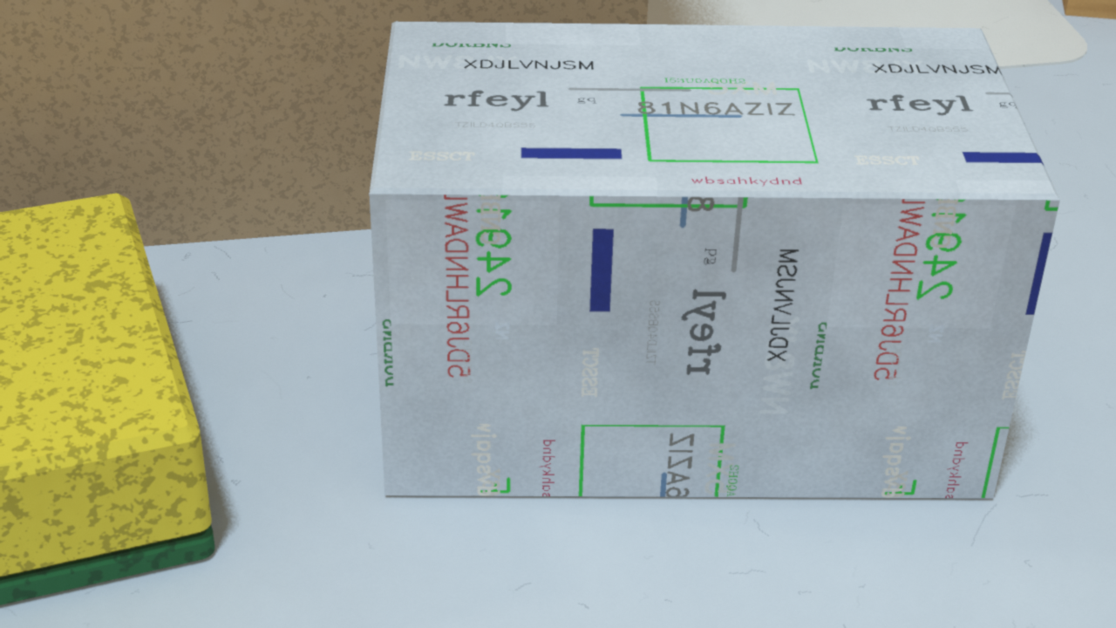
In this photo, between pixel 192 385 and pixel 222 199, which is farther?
pixel 222 199

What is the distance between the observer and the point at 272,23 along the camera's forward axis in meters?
0.39

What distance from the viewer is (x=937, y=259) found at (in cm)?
31.4

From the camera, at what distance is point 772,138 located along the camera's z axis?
1.052 ft

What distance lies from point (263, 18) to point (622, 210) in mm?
120

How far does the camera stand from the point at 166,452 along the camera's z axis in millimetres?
312

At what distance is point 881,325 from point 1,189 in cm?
20.4

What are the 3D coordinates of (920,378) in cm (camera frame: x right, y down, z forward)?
(6.8, 1.2, 33.0)

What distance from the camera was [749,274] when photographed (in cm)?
31.5

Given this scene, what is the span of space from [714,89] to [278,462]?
4.51 inches

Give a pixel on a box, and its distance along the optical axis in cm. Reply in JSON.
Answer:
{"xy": [701, 260], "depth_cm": 31.3}

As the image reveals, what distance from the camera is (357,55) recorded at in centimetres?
39.5

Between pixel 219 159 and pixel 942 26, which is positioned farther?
pixel 942 26

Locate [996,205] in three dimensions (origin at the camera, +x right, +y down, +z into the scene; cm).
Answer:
(7.7, -1.9, 30.7)

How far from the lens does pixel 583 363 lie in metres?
0.33

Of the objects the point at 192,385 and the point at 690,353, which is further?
the point at 192,385

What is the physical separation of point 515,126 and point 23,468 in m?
0.11

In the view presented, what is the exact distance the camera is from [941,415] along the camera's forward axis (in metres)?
0.34
